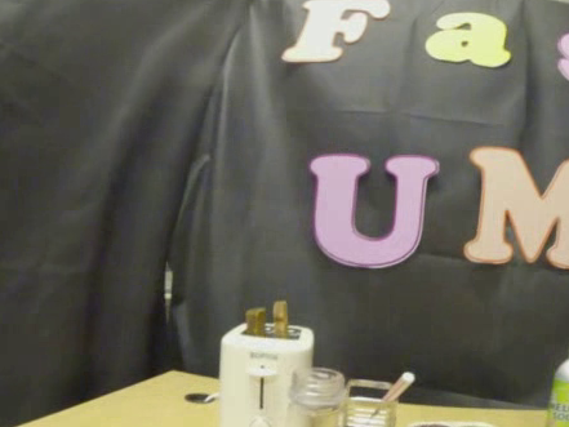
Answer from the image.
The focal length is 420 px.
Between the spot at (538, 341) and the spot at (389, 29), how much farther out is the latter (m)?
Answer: ~0.327 metres
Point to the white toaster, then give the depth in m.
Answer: (263, 383), 0.483 metres
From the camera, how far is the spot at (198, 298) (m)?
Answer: ~0.985 metres
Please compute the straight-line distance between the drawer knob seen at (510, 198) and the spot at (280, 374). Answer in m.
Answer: Not visible
